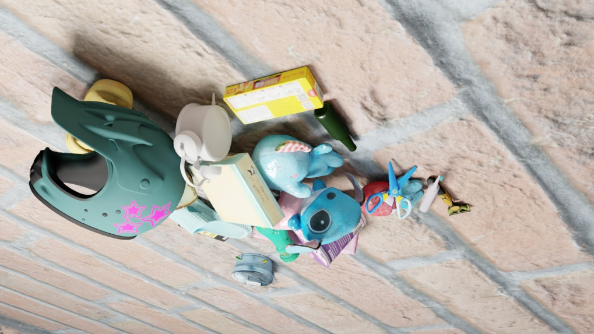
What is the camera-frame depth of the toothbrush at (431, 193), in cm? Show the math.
Edges: (437, 176), (424, 212)
Real size across the view ~ 7.4 cm
Size in pixels = sqrt((437 - 424)**2 + (212 - 176)**2) = 38 px
Focal length ~ 530 px
Depth = focal length * real size / size in pixels = 530 * 7.4 / 38 = 103.2 cm
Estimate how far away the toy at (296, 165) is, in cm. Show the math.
Edges: (254, 147), (341, 165)
Real size across the view ~ 16.5 cm
Size in pixels = sqrt((341 - 254)**2 + (165 - 147)**2) = 89 px
Depth = focal length * real size / size in pixels = 530 * 16.5 / 89 = 98.3 cm
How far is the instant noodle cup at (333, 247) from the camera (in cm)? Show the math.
Edges: (298, 239), (366, 221)
Real size across the view ~ 14.8 cm
Size in pixels = sqrt((366 - 298)**2 + (239 - 221)**2) = 70 px
Depth = focal length * real size / size in pixels = 530 * 14.8 / 70 = 112.1 cm
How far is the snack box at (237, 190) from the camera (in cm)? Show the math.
Edges: (226, 156), (270, 227)
Real size across the view ~ 16.2 cm
Size in pixels = sqrt((270 - 226)**2 + (227 - 156)**2) = 84 px
Depth = focal length * real size / size in pixels = 530 * 16.2 / 84 = 102.2 cm
